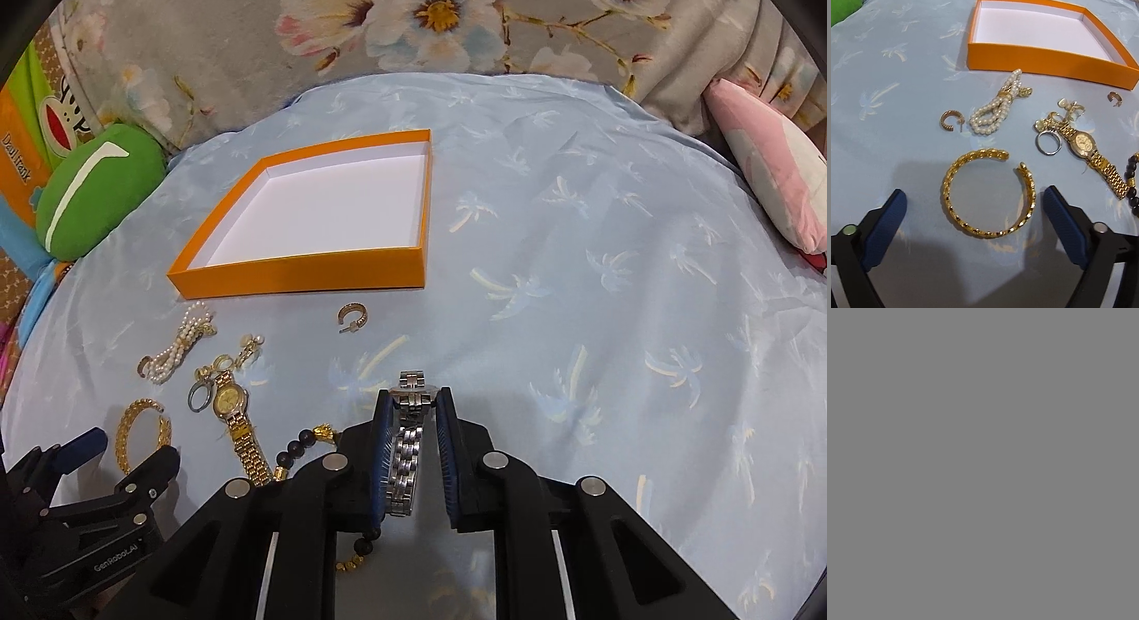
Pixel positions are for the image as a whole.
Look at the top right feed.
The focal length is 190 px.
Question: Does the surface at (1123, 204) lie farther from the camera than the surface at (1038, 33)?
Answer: No.

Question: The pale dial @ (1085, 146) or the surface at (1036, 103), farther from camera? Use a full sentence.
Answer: Between the pale dial @ (1085, 146) and the surface at (1036, 103), the object deeper in the scene is the surface at (1036, 103).

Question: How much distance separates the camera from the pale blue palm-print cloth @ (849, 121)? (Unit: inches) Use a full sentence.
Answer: The camera's distance to the pale blue palm-print cloth @ (849, 121) comes out to 5.7in.

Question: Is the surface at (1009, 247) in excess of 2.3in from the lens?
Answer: Yes.

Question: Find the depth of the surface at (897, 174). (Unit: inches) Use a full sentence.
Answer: The distance between the lens and the surface at (897, 174) is 4.9in.

